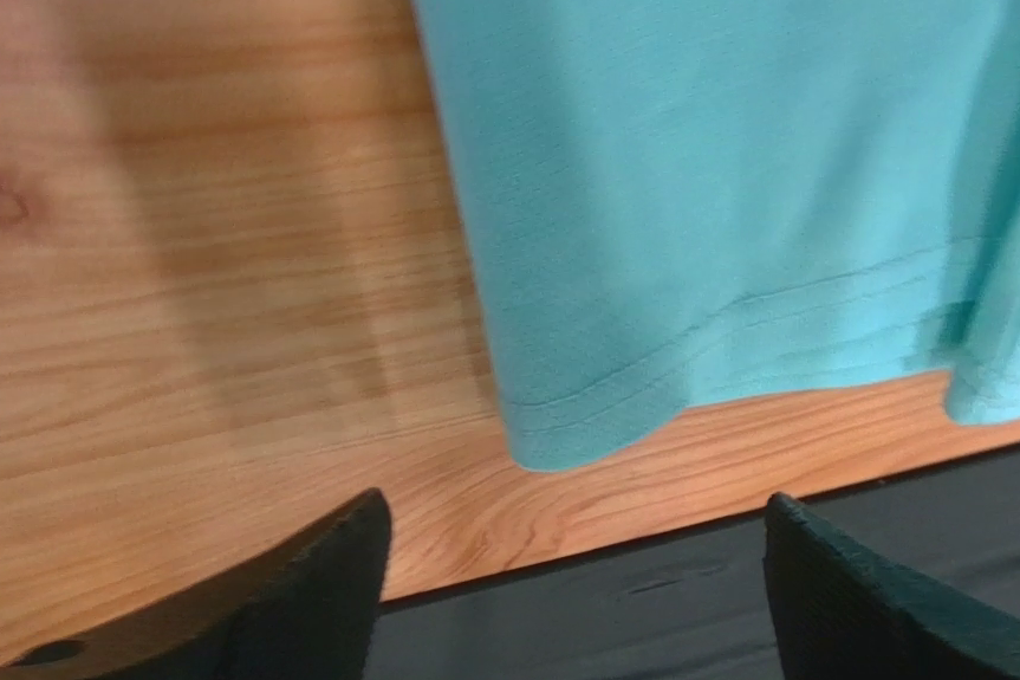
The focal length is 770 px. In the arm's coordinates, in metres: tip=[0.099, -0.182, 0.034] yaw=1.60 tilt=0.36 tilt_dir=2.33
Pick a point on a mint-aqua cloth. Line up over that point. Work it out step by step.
Mint-aqua cloth: at (823, 180)
Spot straight below the gripper: (555, 455)
Offset right in the picture ≈ 0.058 m
Offset up in the picture ≈ 0.050 m
Picture right, in the arm's axes = (cos(yaw), sin(yaw)) = (cos(1.60), sin(1.60)) = (-0.029, 1.000)
Picture up, in the arm's axes = (-sin(yaw), cos(yaw)) = (-1.000, -0.029)
Move = offset right × picture right + offset up × picture up = 0.058 × (-0.029, 1.000) + 0.050 × (-1.000, -0.029) = (-0.052, 0.057) m
Target = tip + move = (0.099, -0.182) + (-0.052, 0.057) = (0.047, -0.125) m
Length of the move = √((-0.052)² + 0.057²) = 0.077 m
Lined up before the move (within 0.02 m)? 0.077 ≥ 0.02, so no
